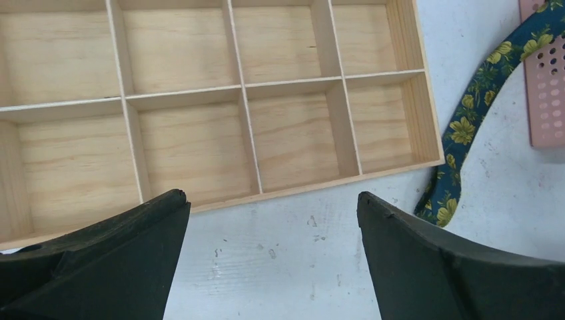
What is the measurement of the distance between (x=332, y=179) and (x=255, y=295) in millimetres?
158

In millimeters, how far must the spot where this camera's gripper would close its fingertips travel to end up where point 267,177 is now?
180

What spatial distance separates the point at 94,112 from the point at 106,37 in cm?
8.5

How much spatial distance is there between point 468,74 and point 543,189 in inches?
8.49

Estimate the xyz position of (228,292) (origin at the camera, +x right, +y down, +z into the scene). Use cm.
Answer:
(-5.8, 14.1, 31.6)

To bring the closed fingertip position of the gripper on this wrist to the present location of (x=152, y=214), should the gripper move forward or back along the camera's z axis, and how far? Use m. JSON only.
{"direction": "back", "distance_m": 0.041}

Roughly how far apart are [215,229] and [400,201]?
0.777ft

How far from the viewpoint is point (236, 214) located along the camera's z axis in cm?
32.3

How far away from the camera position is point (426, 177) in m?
0.387

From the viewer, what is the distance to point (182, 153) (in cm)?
30.9

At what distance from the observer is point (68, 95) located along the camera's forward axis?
0.937ft

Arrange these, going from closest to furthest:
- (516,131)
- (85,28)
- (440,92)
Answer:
(85,28) → (440,92) → (516,131)

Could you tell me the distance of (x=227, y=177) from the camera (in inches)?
12.54

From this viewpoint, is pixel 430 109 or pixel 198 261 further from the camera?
pixel 430 109

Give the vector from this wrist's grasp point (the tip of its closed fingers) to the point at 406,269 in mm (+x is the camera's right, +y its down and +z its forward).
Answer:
(45, 16, -60)

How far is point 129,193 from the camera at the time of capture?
0.964 ft

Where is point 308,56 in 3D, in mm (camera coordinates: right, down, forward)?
(34, -131, 350)

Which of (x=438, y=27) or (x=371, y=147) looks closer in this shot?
(x=371, y=147)

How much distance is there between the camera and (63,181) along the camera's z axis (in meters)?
0.280

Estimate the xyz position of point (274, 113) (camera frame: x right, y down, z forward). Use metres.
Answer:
(-0.007, -0.059, 0.336)

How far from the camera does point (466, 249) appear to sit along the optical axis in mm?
75

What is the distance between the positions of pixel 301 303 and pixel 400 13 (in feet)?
1.228

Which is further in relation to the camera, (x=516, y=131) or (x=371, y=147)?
(x=516, y=131)

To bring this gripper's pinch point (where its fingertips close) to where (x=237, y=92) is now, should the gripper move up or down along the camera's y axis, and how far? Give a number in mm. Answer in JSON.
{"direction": "up", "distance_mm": 89}

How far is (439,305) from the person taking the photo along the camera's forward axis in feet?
0.232

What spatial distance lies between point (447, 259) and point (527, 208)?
0.491m

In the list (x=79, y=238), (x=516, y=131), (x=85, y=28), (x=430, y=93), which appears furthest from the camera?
(x=516, y=131)
